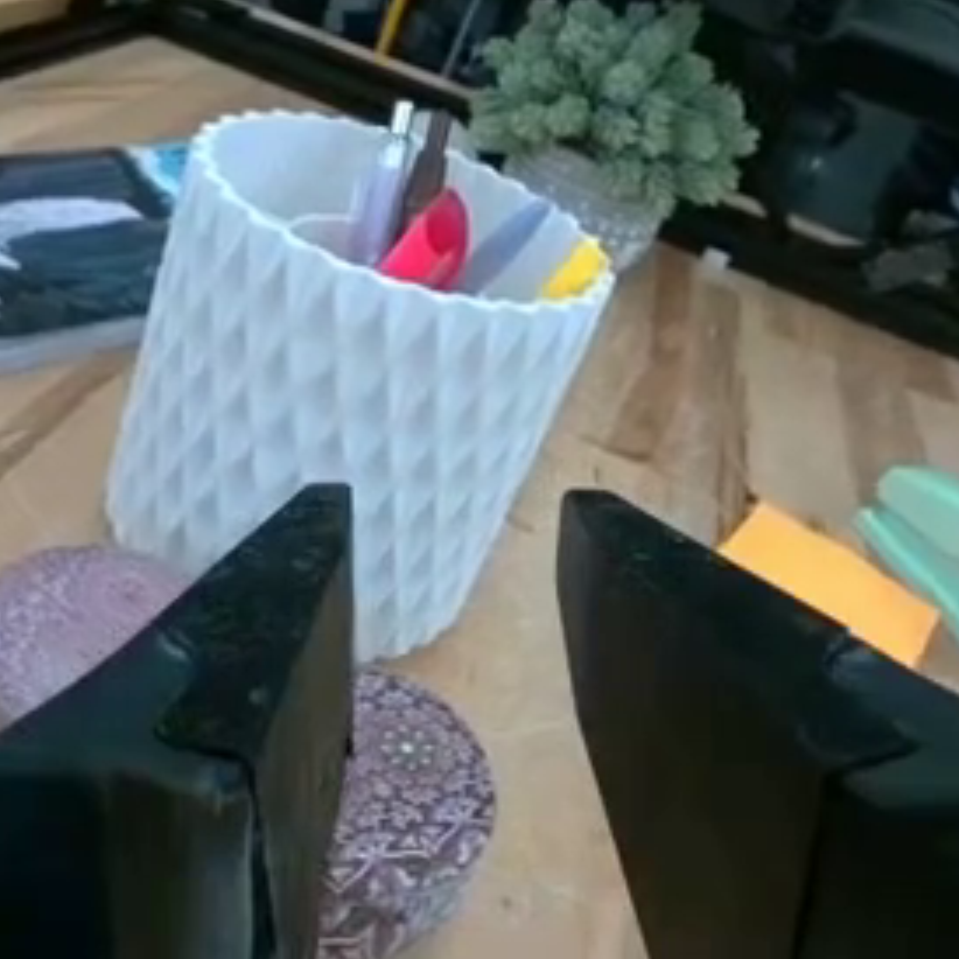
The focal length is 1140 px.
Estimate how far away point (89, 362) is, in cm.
41.9
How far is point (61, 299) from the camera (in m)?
0.434
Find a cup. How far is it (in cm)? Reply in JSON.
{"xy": [372, 369], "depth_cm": 26.2}
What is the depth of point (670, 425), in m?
0.507
